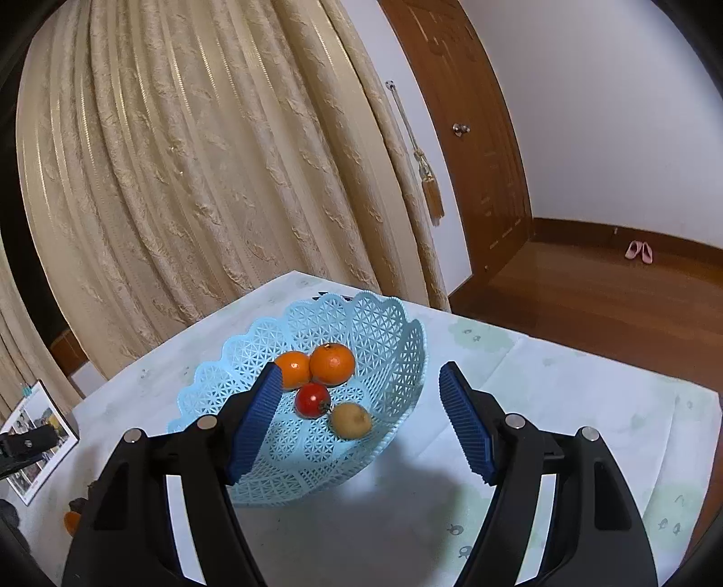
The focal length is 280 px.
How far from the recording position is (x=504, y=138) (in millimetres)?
1514

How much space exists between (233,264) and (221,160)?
0.311 m

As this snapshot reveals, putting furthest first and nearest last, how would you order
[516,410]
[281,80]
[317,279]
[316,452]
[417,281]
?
[417,281] > [281,80] > [317,279] > [316,452] > [516,410]

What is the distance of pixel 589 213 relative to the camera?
1451 mm

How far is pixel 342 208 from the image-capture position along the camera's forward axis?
0.803 m

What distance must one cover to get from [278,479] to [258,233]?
728 millimetres

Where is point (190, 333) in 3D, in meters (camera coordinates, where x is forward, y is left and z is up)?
(0.454, 0.317, -0.069)

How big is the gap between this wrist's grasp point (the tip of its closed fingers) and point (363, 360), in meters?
0.108

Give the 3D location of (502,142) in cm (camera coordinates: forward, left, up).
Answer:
(150.1, -98.2, 105.7)

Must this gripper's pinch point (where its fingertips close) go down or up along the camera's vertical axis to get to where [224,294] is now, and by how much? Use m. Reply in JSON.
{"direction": "up", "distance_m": 0.043}

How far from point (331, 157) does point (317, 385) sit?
757mm

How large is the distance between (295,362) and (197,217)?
22.26 inches

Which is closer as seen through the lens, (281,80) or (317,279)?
(317,279)

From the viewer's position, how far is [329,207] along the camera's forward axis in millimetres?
801

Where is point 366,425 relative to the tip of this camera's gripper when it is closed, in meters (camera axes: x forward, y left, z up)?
(0.040, -0.004, -0.048)

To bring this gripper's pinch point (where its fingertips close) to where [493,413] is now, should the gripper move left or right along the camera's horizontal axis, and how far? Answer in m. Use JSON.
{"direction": "right", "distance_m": 0.042}

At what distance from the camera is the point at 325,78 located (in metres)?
0.666

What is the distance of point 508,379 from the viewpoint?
17.2cm

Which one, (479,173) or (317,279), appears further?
(479,173)

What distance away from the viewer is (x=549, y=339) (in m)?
1.057

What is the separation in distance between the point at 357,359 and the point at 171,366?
0.352 metres

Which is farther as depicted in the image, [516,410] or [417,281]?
[417,281]

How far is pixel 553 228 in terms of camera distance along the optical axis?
1.764 metres

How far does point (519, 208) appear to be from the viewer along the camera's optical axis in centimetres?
173.9

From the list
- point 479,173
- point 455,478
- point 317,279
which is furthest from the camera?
point 479,173

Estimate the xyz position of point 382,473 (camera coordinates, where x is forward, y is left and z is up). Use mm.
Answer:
(146, -15, -109)

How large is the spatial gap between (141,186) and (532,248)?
90.44 inches
